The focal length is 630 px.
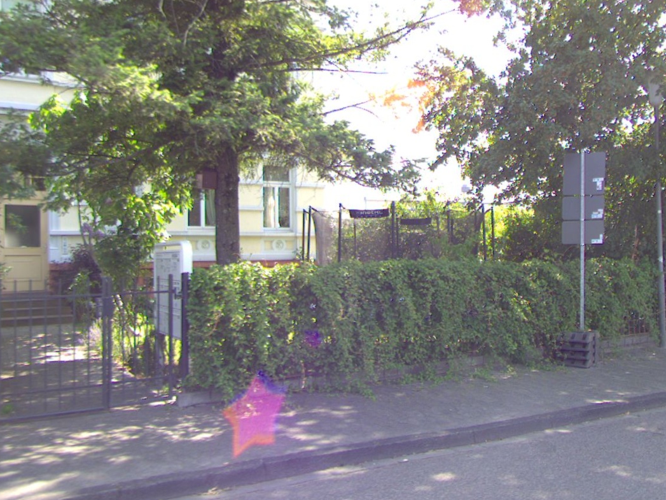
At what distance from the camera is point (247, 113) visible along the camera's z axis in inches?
316

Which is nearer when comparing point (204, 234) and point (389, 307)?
point (389, 307)

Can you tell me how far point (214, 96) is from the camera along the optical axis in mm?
7894

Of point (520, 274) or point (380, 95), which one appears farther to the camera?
point (520, 274)

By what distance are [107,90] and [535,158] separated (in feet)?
23.5

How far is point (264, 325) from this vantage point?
685cm

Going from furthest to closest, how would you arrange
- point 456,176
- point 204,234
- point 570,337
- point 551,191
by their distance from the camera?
point 204,234, point 456,176, point 551,191, point 570,337

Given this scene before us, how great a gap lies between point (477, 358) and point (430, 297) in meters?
1.20

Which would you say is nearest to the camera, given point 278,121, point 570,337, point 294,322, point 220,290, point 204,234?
point 220,290

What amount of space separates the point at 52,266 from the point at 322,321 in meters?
11.8

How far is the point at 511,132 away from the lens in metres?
10.2

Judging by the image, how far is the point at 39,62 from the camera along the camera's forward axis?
5801 millimetres

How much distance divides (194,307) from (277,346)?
3.26 ft

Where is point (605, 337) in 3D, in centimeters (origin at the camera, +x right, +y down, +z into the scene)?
(429, 132, 971)

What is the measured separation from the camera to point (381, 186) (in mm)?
6576

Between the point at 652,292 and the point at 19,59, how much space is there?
995 cm

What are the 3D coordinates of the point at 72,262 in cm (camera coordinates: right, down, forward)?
(-660, 30, 1610)

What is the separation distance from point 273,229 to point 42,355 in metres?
9.89

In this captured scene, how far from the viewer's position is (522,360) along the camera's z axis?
8721 millimetres

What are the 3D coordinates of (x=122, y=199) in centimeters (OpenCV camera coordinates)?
(-389, -90, 1173)

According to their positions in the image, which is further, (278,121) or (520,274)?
(520,274)

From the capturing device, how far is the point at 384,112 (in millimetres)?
7458

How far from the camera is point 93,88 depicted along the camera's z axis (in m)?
5.88
